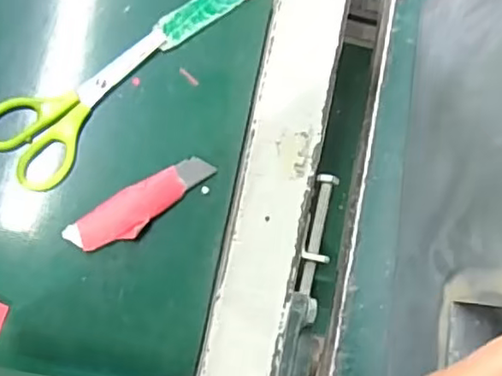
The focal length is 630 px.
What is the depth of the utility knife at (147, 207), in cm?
40.0
